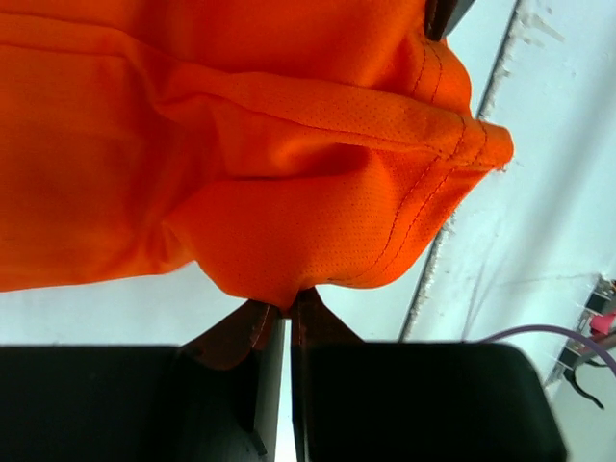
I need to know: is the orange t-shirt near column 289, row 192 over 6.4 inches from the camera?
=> No
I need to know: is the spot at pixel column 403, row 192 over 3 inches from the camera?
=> Yes
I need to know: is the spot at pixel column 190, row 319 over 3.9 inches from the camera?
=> Yes
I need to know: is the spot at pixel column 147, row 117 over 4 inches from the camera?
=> Yes
